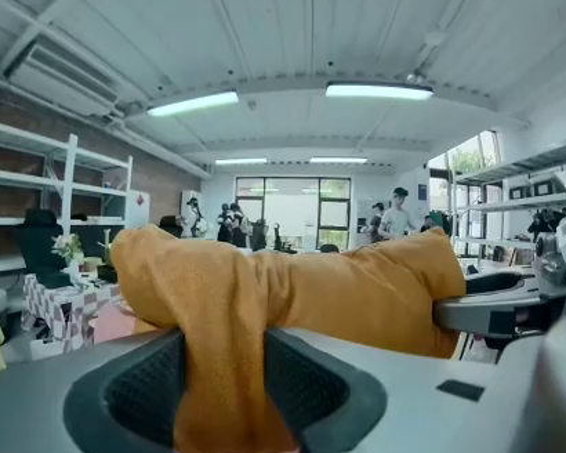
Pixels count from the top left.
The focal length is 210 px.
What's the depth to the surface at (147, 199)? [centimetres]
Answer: around 285.5 cm
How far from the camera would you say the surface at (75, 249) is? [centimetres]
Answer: around 90.0 cm
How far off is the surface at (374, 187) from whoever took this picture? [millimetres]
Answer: around 5524 mm
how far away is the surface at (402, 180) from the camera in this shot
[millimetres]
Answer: around 5461 mm
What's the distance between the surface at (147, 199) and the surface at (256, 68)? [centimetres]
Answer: around 250.2 cm
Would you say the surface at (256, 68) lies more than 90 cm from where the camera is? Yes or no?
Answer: yes
